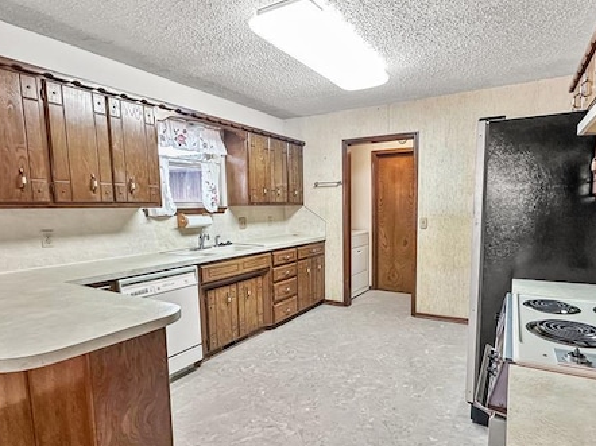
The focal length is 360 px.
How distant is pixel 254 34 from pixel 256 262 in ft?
6.45

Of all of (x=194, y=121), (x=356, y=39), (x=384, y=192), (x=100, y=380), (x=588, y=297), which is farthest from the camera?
(x=384, y=192)

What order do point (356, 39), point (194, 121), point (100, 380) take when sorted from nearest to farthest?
point (100, 380), point (356, 39), point (194, 121)

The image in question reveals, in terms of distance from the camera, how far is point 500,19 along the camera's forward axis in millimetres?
2199

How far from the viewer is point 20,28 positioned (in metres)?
2.49

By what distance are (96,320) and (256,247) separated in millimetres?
2402

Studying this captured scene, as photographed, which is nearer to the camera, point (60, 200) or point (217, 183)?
point (60, 200)

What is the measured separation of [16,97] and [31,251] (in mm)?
964

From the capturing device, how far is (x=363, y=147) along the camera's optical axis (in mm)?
5458

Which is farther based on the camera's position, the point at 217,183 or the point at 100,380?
the point at 217,183

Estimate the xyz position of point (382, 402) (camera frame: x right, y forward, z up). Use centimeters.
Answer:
(58, 227, -122)

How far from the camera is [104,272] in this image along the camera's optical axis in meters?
2.42

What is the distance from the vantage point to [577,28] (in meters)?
2.27

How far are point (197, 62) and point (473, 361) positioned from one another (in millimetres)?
2965

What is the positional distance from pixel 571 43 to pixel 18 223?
398 cm

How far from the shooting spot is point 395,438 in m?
1.90

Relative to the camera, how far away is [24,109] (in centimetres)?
228

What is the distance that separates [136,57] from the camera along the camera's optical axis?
292cm

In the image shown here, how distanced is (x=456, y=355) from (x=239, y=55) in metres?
3.05

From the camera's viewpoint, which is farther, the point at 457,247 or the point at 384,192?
the point at 384,192

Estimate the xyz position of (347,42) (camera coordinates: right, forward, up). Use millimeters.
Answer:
(335, 2361, 1154)

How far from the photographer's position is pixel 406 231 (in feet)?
17.2

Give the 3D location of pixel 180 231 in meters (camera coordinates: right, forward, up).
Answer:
(-1.11, 3.53, -0.10)
